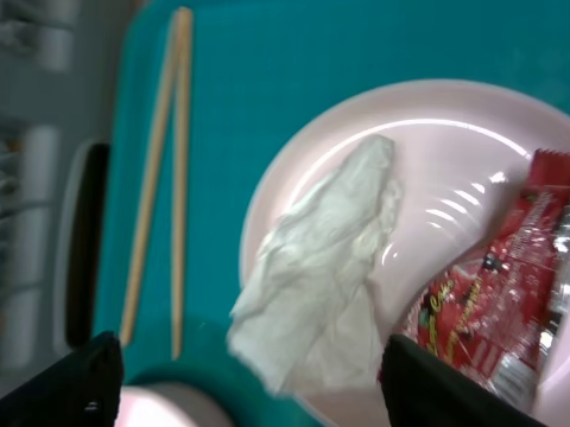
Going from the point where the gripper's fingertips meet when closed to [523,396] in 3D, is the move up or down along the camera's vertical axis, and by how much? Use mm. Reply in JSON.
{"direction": "down", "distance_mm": 49}

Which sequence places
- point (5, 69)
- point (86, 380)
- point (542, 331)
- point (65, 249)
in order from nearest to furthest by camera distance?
1. point (86, 380)
2. point (542, 331)
3. point (5, 69)
4. point (65, 249)

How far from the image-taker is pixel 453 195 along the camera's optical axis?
0.207 meters

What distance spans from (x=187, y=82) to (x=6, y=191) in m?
0.134

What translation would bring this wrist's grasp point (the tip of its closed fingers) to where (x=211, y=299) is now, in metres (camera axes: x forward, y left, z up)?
(0.156, 0.040, -0.022)

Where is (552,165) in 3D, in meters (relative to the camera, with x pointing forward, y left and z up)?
(0.166, -0.109, 0.020)

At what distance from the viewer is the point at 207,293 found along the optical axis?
251mm

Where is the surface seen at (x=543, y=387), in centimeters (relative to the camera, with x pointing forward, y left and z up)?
(18.5, -11.7, -7.9)

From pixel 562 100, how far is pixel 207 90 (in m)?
0.201

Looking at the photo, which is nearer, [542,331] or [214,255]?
[542,331]

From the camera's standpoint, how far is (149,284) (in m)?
0.264

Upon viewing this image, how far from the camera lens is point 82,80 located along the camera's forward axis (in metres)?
0.249

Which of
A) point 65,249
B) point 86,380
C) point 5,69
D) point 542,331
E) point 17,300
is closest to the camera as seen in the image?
point 86,380

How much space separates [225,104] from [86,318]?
18.4 cm

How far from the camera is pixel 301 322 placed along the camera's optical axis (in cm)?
20.1

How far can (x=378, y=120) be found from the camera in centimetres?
21.0

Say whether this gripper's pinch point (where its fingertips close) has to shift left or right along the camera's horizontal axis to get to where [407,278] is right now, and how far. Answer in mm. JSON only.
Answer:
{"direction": "right", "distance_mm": 74}

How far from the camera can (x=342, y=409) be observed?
20.7 cm

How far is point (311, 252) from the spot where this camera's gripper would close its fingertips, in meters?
0.112

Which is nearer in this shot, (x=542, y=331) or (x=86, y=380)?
(x=86, y=380)

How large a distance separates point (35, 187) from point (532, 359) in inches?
11.18

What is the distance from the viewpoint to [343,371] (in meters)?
0.215

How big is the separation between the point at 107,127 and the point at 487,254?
0.253 m

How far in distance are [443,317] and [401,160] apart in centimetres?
8.3

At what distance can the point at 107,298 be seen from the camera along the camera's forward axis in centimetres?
26.7

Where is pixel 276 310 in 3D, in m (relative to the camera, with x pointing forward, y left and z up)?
(0.201, 0.005, -0.050)
